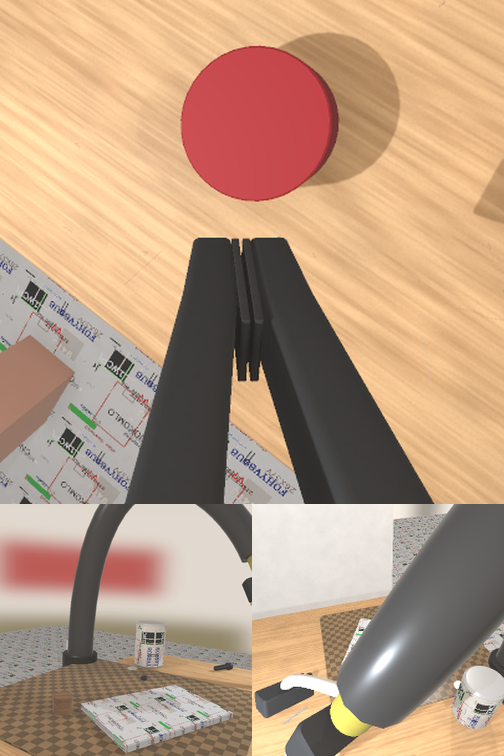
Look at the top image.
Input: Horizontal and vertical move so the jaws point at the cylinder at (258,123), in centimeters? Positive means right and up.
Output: (1.1, 0.6)
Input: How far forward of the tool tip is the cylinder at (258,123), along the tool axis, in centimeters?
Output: 6.2
